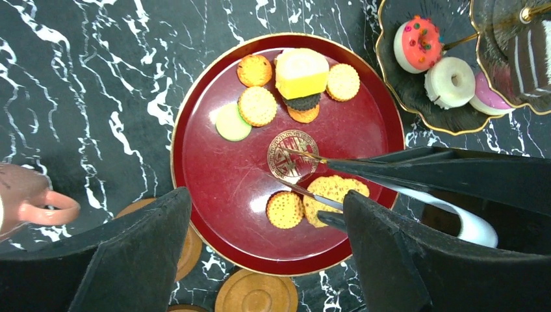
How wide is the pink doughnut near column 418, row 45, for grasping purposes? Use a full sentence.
The physical width of the pink doughnut near column 418, row 45 comes out to 6.6 cm.

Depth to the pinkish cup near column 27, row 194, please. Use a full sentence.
From the lens, the pinkish cup near column 27, row 194 is about 25.4 cm away.

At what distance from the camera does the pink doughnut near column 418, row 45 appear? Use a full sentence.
The range from the camera to the pink doughnut near column 418, row 45 is 35.7 cm.

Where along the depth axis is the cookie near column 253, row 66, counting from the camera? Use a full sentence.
The cookie near column 253, row 66 appears at a camera distance of 34.4 cm.

